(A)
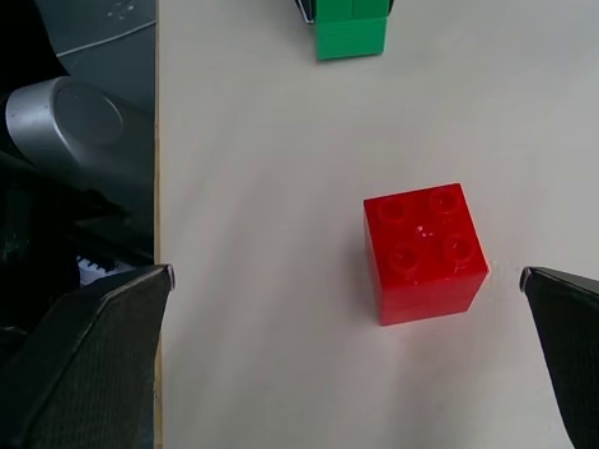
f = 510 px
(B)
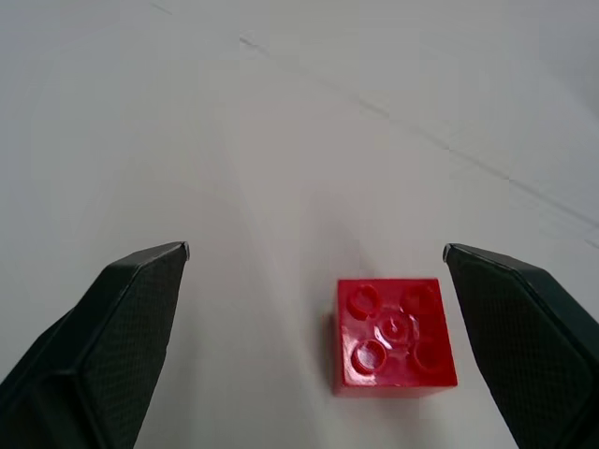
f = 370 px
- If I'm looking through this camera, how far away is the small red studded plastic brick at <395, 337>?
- Measured from the camera, the small red studded plastic brick at <395, 337> is 10.8 centimetres away.
